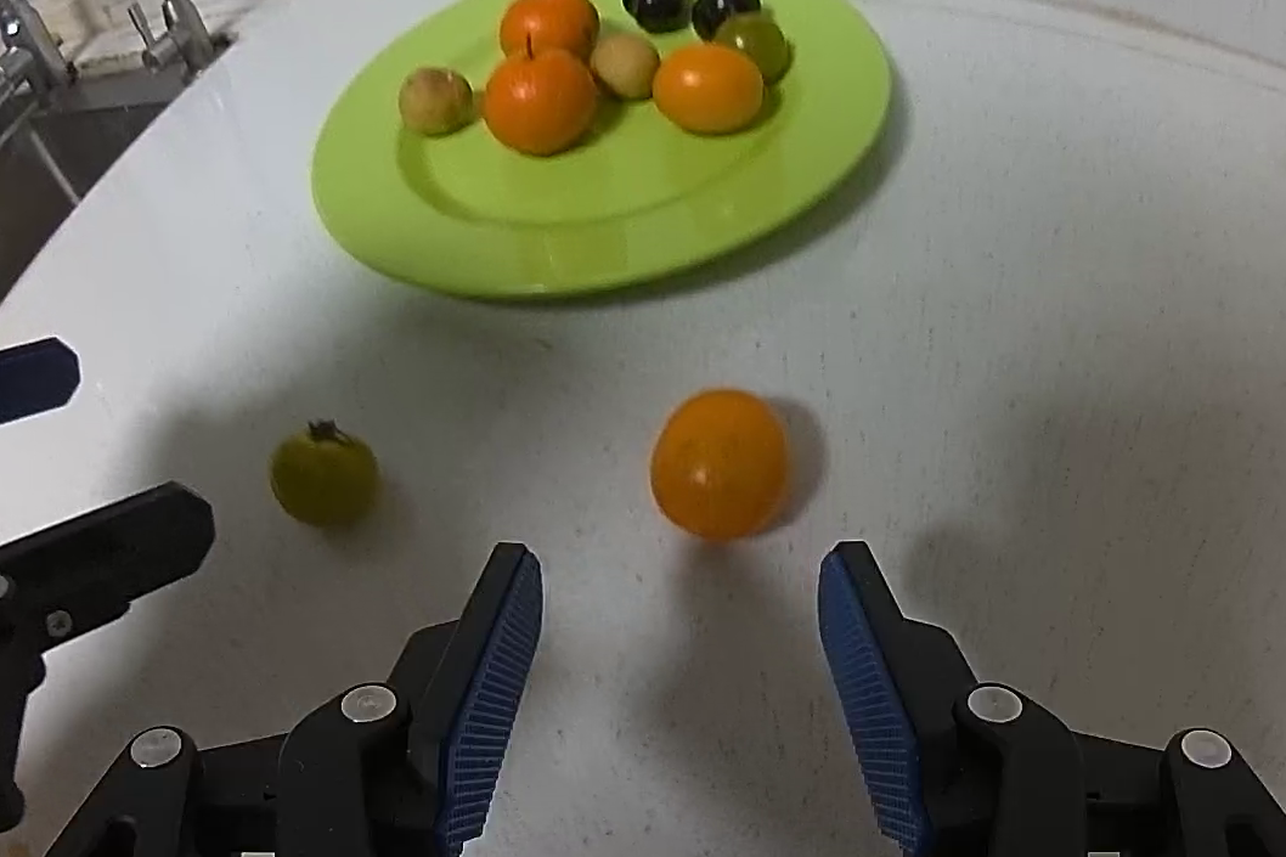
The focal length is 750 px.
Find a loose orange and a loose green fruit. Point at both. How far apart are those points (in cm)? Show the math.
Loose orange: pixel (717, 463), depth ≈ 15.7 cm
Loose green fruit: pixel (322, 477), depth ≈ 17.0 cm
Offset across the image ≈ 9.7 cm
Depth offset = 17.0 − 15.7 = 1.3 cm
Straight-line distance = √(offset across the image² + depth offset²) = √(9.7² + 1.3²) = 9.8 cm
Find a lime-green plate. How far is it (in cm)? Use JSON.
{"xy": [451, 242], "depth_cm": 22.6}
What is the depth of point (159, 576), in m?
0.107
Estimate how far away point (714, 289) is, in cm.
22.0
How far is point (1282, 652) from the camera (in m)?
0.132
